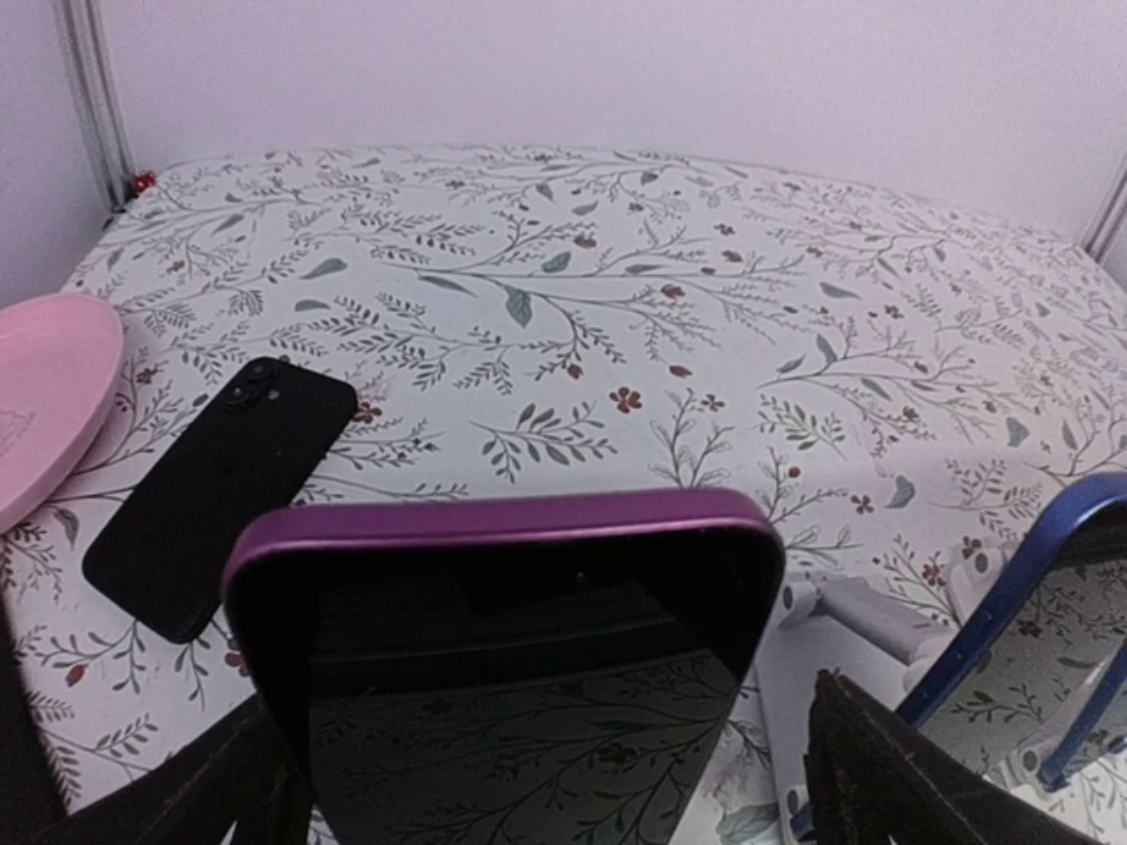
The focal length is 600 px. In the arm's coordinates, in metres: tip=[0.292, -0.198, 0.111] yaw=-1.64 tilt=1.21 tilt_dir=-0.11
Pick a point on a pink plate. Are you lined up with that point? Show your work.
Pink plate: pixel (60, 342)
Spot straight below the gripper: (560, 717)
Error right in the image ~ -0.291 m
Error up in the image ~ 0.192 m
Image right, in the arm's axes = (cos(yaw), sin(yaw)) = (cos(-1.64), sin(-1.64)) = (-0.069, -0.998)
Image up, in the arm's axes = (-sin(yaw), cos(yaw)) = (0.998, -0.069)
Move = error right * image right + error up * image up = -0.291 * (-0.069, -0.998) + 0.192 * (0.998, -0.069) = (0.212, 0.277) m
Target = tip + move = (0.292, -0.198) + (0.212, 0.277) = (0.504, 0.079) m
Length of the move = sqrt(0.212**2 + 0.277**2) = 0.349 m
Lined up (within 0.02 m)? 0.349 >= 0.02, so no
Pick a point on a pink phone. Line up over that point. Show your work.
Pink phone: pixel (479, 669)
Spot straight below the gripper: (560, 717)
Error right in the image ~ -0.014 m
Error up in the image ~ -0.002 m
Image right, in the arm's axes = (cos(yaw), sin(yaw)) = (cos(-1.64), sin(-1.64)) = (-0.069, -0.998)
Image up, in the arm's axes = (-sin(yaw), cos(yaw)) = (0.998, -0.069)
Move = error right * image right + error up * image up = -0.014 * (-0.069, -0.998) + (-0.002) * (0.998, -0.069) = (-0.001, 0.014) m
Target = tip + move = (0.292, -0.198) + (-0.001, 0.014) = (0.291, -0.184) m
Length of the move = sqrt((-0.001)**2 + 0.014**2) = 0.014 m
Already lined up (within 0.02 m)? 0.014 < 0.02, so yes
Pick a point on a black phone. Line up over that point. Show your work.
Black phone: pixel (252, 448)
Spot straight below the gripper: (560, 717)
Error right in the image ~ -0.130 m
Error up in the image ~ 0.133 m
Image right, in the arm's axes = (cos(yaw), sin(yaw)) = (cos(-1.64), sin(-1.64)) = (-0.069, -0.998)
Image up, in the arm's axes = (-sin(yaw), cos(yaw)) = (0.998, -0.069)
Move = error right * image right + error up * image up = -0.130 * (-0.069, -0.998) + 0.133 * (0.998, -0.069) = (0.142, 0.121) m
Target = tip + move = (0.292, -0.198) + (0.142, 0.121) = (0.434, -0.077) m
Length of the move = sqrt(0.142**2 + 0.121**2) = 0.187 m
Already lined up (within 0.02 m)? 0.187 >= 0.02, so no
